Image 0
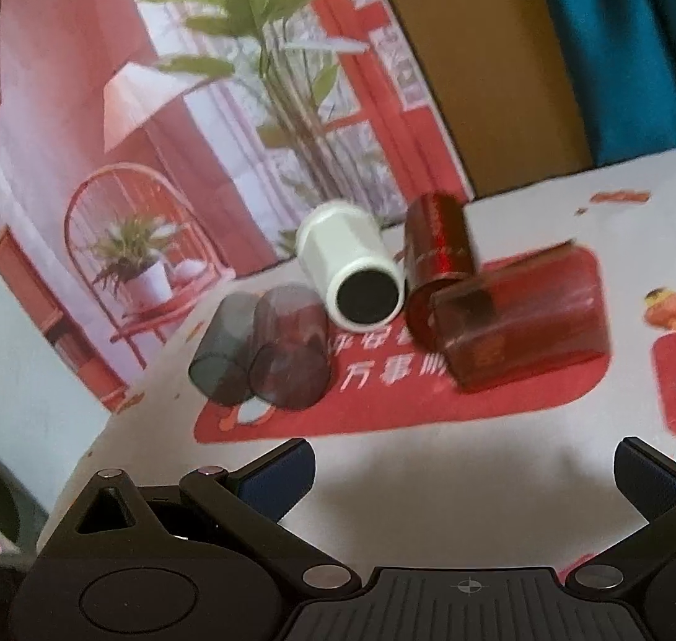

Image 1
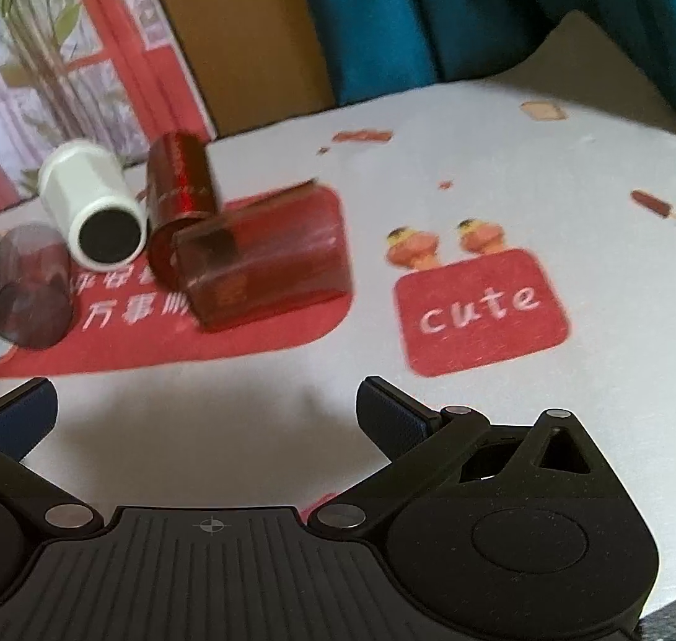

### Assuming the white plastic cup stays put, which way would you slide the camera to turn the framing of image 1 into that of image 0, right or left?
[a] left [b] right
a

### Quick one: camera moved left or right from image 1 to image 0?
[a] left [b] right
a

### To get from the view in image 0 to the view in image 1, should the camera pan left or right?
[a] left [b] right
b

